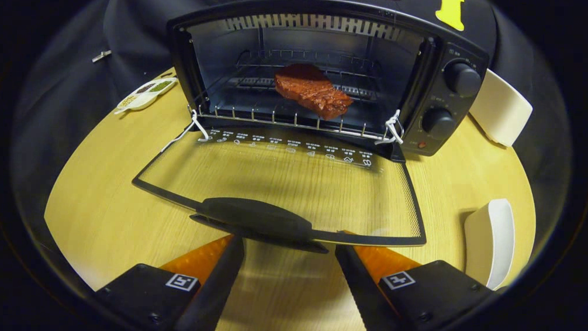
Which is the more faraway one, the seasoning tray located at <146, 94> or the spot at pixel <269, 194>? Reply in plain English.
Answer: In terms of distance to the camera, between the seasoning tray located at <146, 94> and the spot at pixel <269, 194> the larger belongs to the seasoning tray located at <146, 94>.
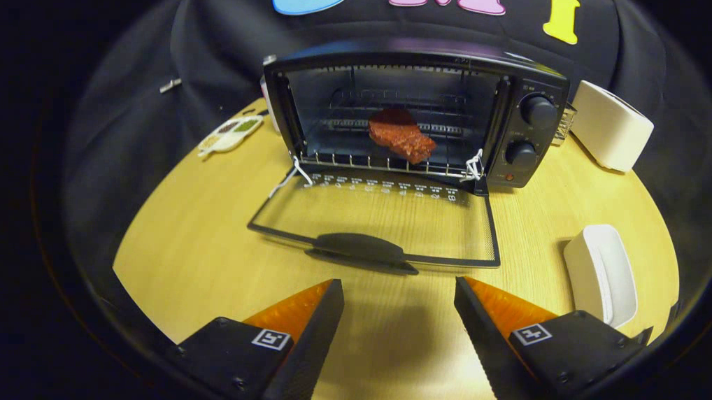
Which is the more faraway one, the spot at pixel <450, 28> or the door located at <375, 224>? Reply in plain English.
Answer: In terms of distance to the camera, between the spot at pixel <450, 28> and the door located at <375, 224> the larger belongs to the spot at pixel <450, 28>.
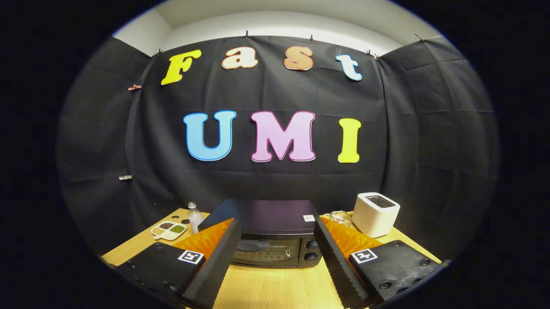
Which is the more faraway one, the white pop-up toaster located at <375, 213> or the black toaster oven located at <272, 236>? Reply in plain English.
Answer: In terms of distance to the camera, between the white pop-up toaster located at <375, 213> and the black toaster oven located at <272, 236> the larger belongs to the white pop-up toaster.
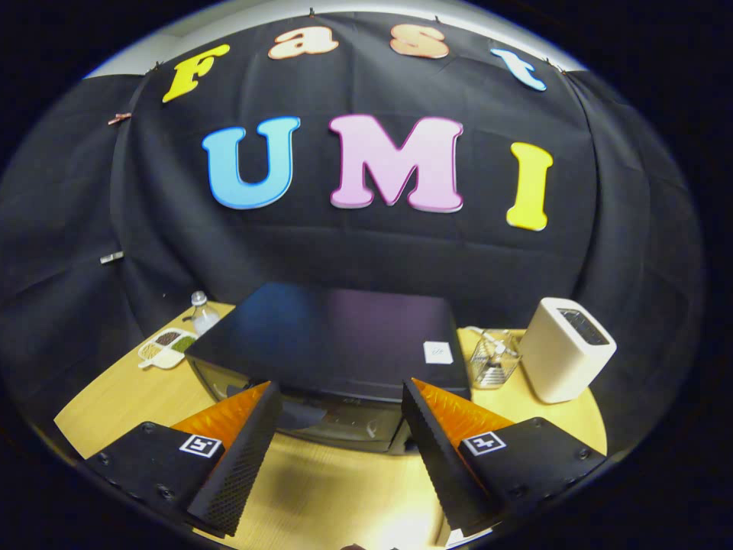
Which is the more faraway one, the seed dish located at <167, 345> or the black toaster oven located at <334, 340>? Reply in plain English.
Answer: In terms of distance to the camera, between the seed dish located at <167, 345> and the black toaster oven located at <334, 340> the larger belongs to the seed dish.
